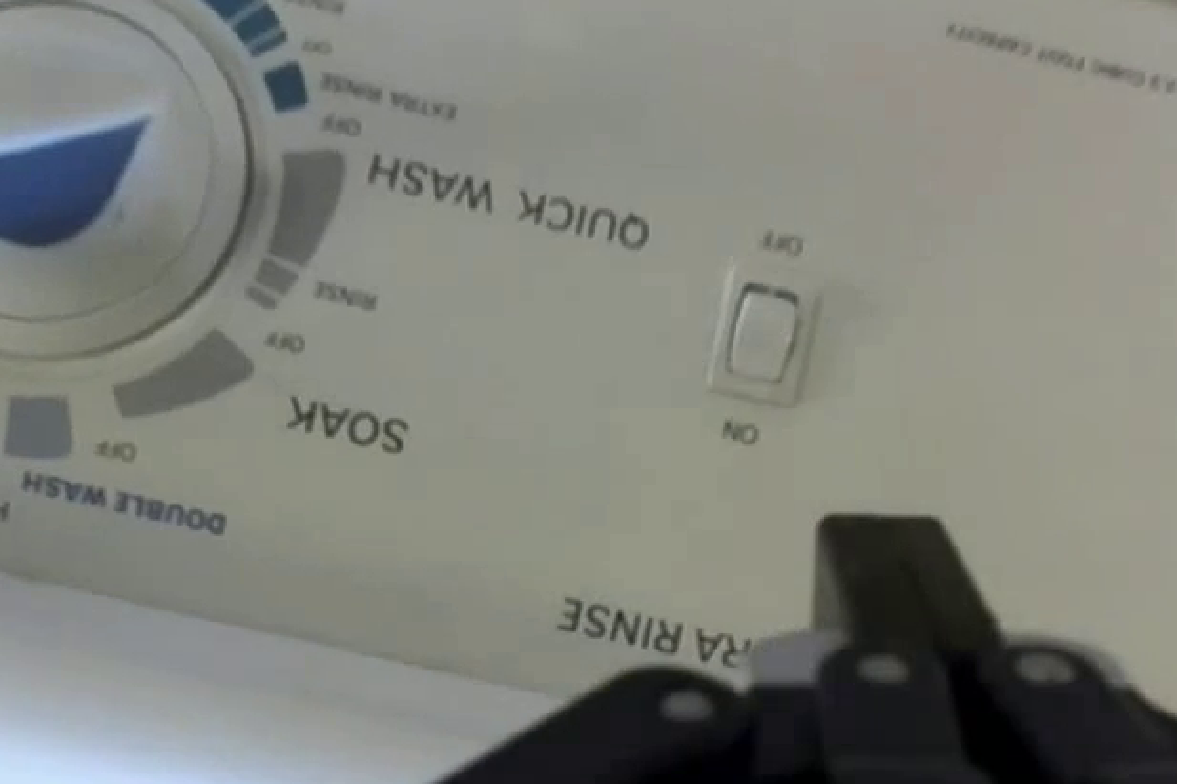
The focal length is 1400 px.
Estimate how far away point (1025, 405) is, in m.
0.239
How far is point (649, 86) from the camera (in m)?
0.240
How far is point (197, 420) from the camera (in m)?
0.227
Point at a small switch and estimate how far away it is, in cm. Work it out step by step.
Location: (767, 308)
Edges: (755, 380), (770, 288)
Size in pixels = sqrt((770 - 755)**2 + (380 - 288)**2) = 93 px
Physical size ~ 1.6 cm
Distance from the camera = focal length * physical size / size in pixels = 1400 * 1.6 / 93 = 24.1 cm
